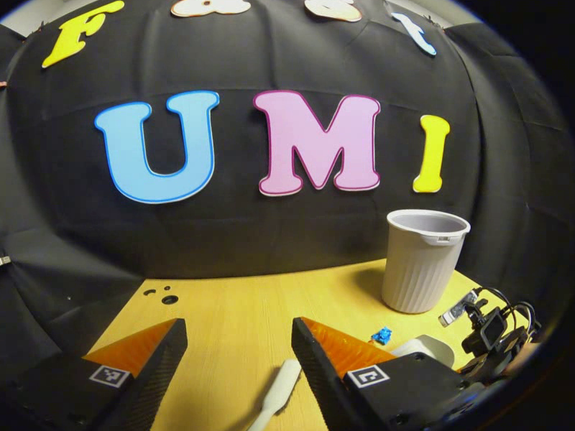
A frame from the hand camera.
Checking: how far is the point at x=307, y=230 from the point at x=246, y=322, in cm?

Roughly 29.5 centimeters in a straight line.

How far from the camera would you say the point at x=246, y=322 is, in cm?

Close to 44.2 centimeters.

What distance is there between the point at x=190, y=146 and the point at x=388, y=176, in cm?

Roughly 50.6 centimeters.

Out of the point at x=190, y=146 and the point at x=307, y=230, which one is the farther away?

The point at x=307, y=230 is the more distant one.

